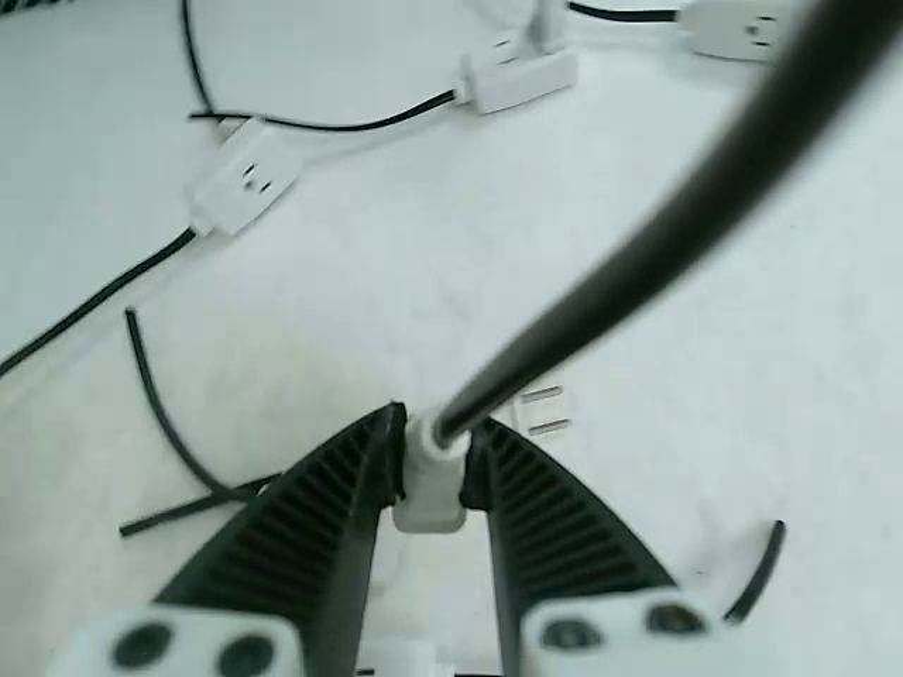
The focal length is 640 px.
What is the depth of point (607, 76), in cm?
27.8
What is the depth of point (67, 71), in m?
0.393
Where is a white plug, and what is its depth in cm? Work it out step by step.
Position in the image: (428, 497)
Edges: (403, 474), (465, 477)
Size in the image = √((465 − 403)² + (477 − 474)²) = 62 px
Actual size ≈ 1.3 cm
Depth = focal length × actual size ÷ size in the image = 640 × 1.3 ÷ 62 = 13.4 cm
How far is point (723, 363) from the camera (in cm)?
21.9
